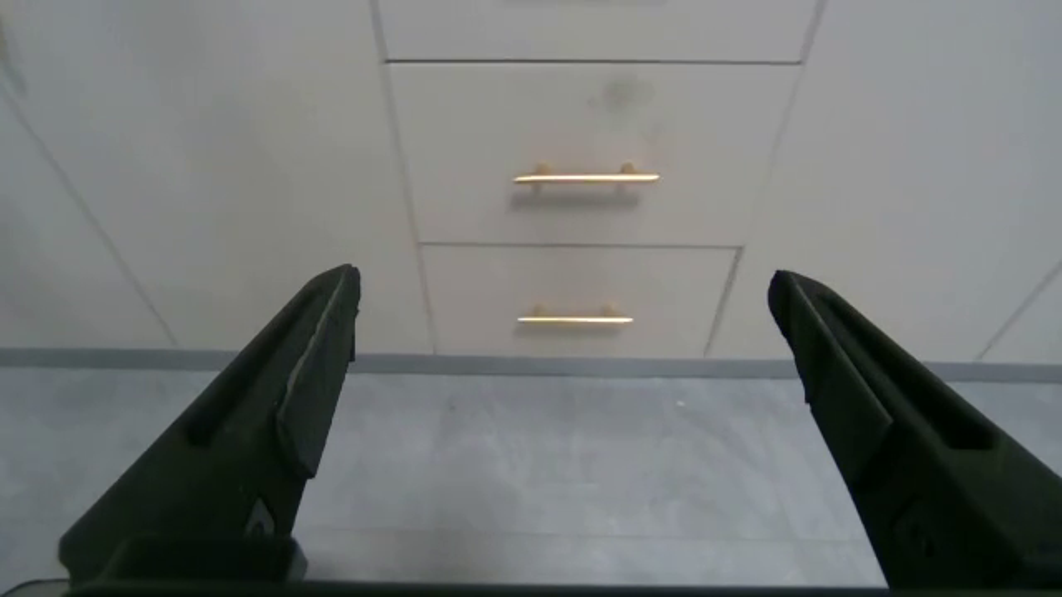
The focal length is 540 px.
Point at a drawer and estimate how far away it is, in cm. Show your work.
Location: (657, 287)
Edge pixels: (429, 300), (716, 303)
Size in the image = sqrt((716 - 429)**2 + (303 - 300)**2) = 287 px
Real size ~ 43.3 cm
Distance = focal length * real size / size in the image = 540 * 43.3 / 287 = 81.5 cm
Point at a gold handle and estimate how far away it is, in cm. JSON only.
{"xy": [628, 174], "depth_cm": 64.7}
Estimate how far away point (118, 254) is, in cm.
73.9
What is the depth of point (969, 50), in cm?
55.9
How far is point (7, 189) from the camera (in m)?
0.66
